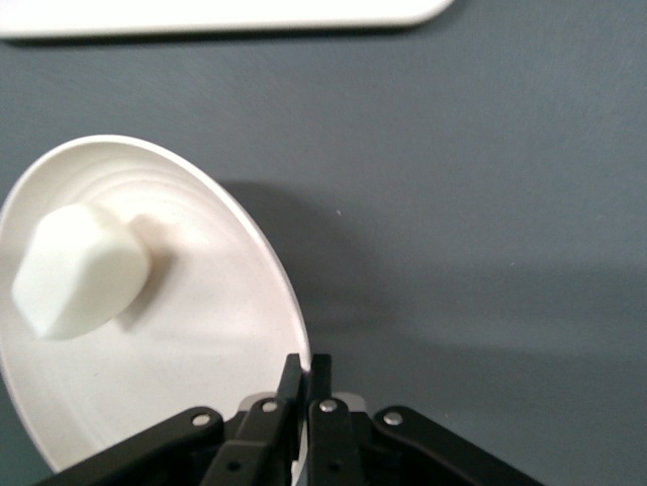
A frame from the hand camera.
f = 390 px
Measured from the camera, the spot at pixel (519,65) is 22 cm away.
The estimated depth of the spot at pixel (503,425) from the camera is 26 cm.
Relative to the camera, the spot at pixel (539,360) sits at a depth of 25 cm.
